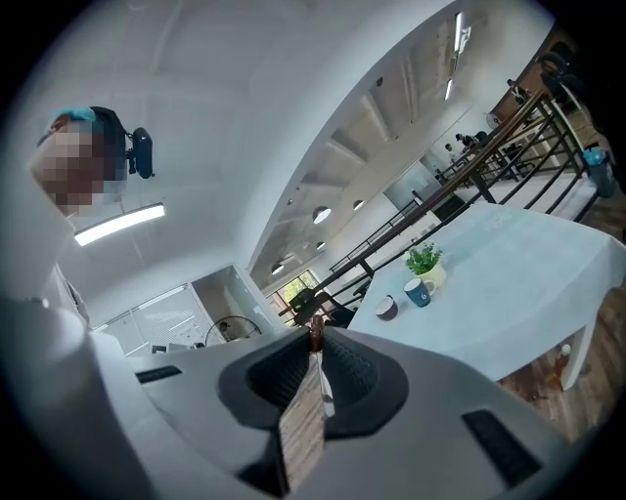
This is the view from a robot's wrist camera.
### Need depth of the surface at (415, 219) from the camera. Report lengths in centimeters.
109.6 centimeters

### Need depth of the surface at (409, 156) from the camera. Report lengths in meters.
4.809 meters

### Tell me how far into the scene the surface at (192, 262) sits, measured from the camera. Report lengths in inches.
89.8 inches

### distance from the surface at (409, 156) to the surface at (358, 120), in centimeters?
297.7 centimeters

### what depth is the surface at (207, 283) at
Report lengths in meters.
2.560 meters

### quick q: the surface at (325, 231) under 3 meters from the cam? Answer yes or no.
No

